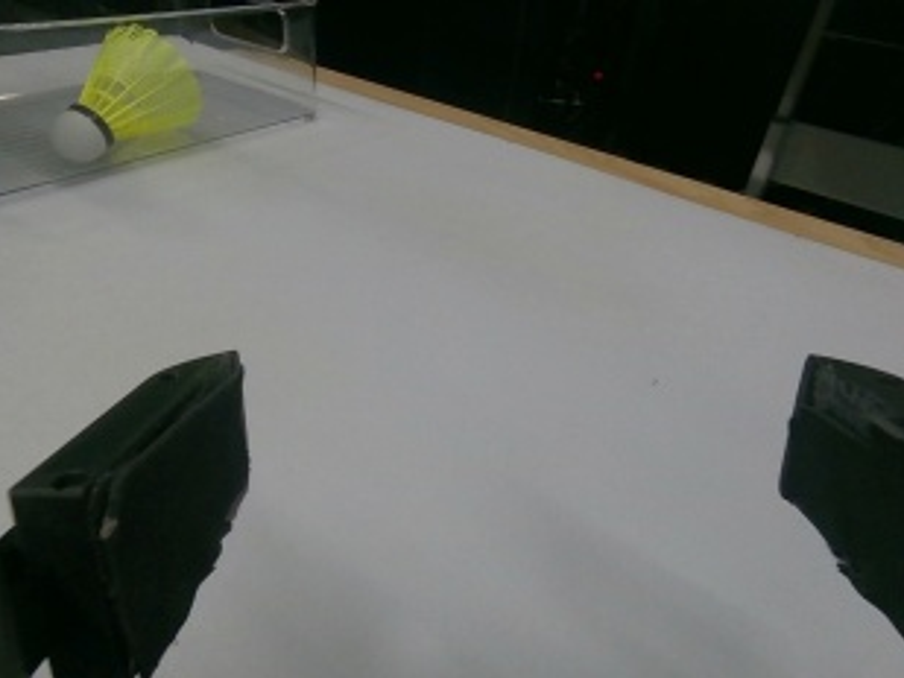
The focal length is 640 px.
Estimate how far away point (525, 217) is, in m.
0.35
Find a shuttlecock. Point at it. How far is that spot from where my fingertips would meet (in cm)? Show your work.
Where the fingertips would meet: pixel (499, 387), depth ≈ 11.2 cm
Shuttlecock: pixel (138, 100), depth ≈ 34.7 cm
Ahead = object depth - fingertip depth = 34.7 - 11.2 = 23.5 cm
Right of the fingertips ≈ -17.9 cm
Down from the fingertips ≈ -14.4 cm
Straight-line distance = √(ahead² + right² + down²) = √(23.5² + (-17.9)² + (-14.4)²) = 32.9 cm
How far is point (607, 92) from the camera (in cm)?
164.8
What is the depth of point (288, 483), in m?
0.19
